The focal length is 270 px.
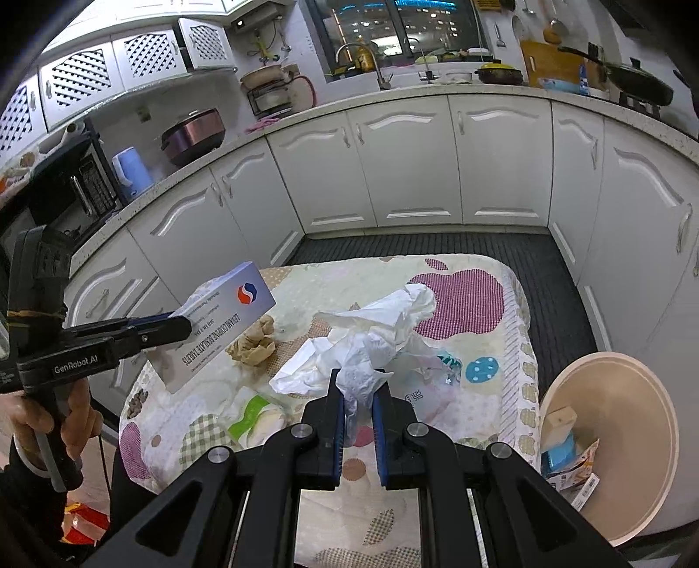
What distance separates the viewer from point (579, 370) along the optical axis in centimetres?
25.3

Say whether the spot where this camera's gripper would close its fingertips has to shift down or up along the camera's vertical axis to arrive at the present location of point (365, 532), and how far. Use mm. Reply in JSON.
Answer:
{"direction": "down", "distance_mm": 138}

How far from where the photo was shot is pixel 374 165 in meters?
1.15

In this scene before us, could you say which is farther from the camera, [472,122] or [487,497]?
[472,122]

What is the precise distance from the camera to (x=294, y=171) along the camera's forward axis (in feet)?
4.16

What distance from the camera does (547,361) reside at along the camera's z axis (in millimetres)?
680

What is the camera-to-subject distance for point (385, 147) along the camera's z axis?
3.473 ft

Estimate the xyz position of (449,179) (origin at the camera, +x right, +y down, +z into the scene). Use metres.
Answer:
(0.450, -0.605, 1.086)

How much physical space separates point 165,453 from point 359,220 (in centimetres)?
136.8

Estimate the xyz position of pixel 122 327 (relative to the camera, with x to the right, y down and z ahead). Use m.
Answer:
(-0.188, 0.015, 0.161)

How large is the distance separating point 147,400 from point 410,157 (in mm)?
1262

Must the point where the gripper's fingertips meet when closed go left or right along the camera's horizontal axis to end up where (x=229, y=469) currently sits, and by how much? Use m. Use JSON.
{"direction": "left", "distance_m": 0.035}

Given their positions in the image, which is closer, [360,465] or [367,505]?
[367,505]

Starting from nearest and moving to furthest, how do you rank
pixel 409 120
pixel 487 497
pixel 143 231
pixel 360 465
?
pixel 487 497 → pixel 360 465 → pixel 143 231 → pixel 409 120

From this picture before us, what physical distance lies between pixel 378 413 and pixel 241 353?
0.823 ft

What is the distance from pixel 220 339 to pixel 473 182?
4.080 ft

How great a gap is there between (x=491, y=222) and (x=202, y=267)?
131.8 centimetres

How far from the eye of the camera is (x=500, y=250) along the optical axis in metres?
1.10

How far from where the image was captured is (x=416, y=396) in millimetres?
147

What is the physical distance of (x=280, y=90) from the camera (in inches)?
49.36

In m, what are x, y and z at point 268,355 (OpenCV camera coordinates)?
(-0.100, 0.055, 0.310)

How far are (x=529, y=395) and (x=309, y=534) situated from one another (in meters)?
0.23

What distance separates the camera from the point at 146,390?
0.34 meters

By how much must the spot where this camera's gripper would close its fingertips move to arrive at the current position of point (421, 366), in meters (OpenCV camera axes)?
(0.040, -0.003, 0.024)

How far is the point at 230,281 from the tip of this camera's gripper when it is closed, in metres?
0.14

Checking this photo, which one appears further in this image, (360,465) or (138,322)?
(360,465)

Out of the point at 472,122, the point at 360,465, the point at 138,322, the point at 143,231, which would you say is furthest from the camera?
the point at 472,122
